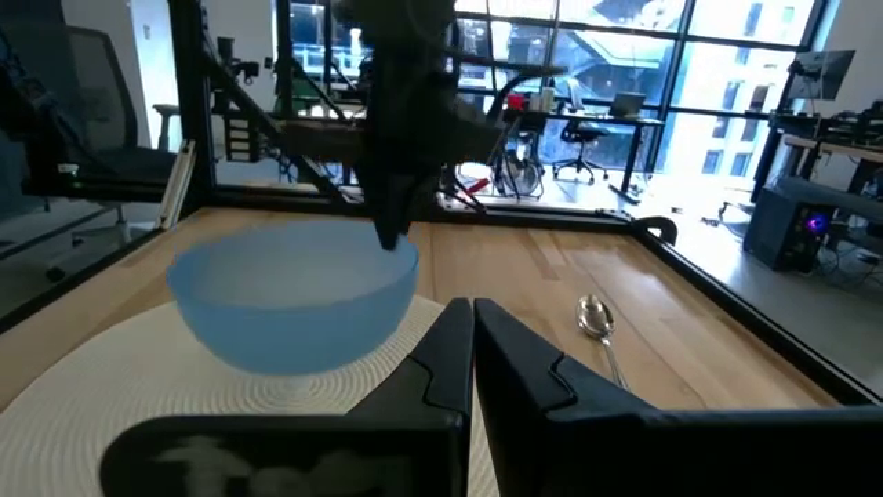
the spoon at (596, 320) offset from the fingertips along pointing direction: 12.2 inches.
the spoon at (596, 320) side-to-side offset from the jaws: 6.0 inches to the right.
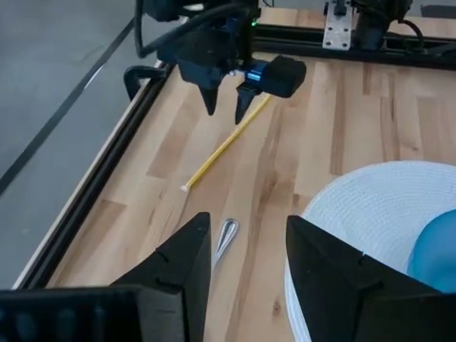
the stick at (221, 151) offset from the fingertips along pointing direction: 14.4 inches.
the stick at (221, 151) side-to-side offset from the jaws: 0.6 inches to the left.
